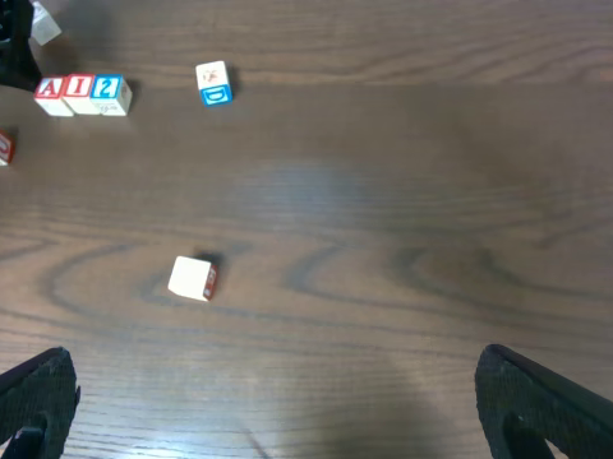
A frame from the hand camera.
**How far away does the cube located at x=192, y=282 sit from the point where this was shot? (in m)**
Roughly 0.352 meters.

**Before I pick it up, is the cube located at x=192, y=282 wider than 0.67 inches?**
Yes.

